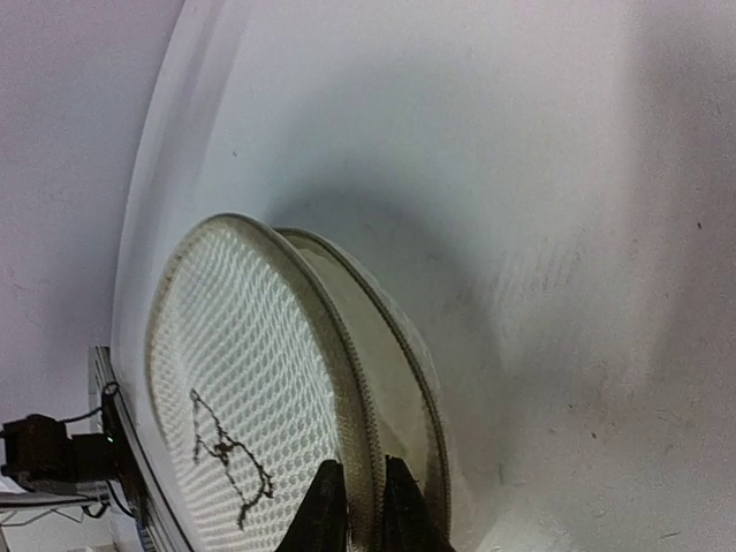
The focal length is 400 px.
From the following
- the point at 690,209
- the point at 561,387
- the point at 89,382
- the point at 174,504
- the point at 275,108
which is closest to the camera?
the point at 690,209

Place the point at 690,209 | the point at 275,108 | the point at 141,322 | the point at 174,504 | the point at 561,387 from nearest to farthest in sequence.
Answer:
the point at 690,209, the point at 561,387, the point at 275,108, the point at 174,504, the point at 141,322

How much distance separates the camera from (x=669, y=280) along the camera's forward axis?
2.91 inches

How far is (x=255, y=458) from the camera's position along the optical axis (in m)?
0.12

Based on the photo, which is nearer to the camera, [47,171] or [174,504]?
[174,504]

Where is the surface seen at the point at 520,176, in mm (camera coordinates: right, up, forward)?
(43, 28, 103)

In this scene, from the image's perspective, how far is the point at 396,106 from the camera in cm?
13.7

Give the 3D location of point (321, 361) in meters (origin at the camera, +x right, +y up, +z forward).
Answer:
(-0.010, -0.019, 0.088)

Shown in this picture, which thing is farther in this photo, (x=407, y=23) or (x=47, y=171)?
(x=47, y=171)

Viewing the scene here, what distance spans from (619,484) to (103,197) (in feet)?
1.95

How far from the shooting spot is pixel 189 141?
0.979ft

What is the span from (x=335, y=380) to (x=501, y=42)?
11.2 centimetres

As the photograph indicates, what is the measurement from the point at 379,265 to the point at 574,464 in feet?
0.29

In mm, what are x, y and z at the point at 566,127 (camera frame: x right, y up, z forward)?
(54, 40, 93)

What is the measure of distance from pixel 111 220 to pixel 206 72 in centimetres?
30.5

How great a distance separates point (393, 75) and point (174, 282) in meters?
0.12

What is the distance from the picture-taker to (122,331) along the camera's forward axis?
17.76 inches

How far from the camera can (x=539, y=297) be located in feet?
0.32

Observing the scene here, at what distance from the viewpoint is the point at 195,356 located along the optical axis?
0.470 feet

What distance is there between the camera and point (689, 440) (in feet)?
0.22

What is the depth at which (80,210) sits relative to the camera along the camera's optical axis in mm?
438

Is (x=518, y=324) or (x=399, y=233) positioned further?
(x=399, y=233)

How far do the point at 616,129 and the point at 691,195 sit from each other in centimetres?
2.6
